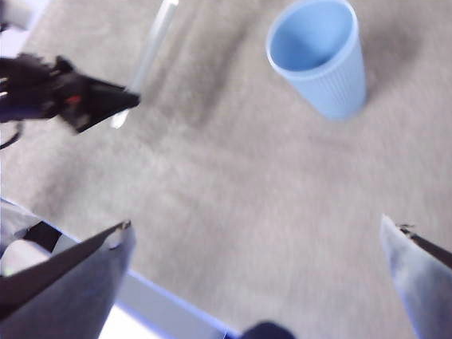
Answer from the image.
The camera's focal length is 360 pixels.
displacement to the cup at pixel (319, 54), fingertip origin, gripper axes
a: 0.062 m to the left, 0.039 m down and 0.283 m forward
b: 0.062 m to the right, 0.039 m up and 0.283 m forward
c: 0.062 m to the right, 0.039 m down and 0.283 m forward
d: 0.062 m to the left, 0.039 m up and 0.283 m forward
Answer:
b
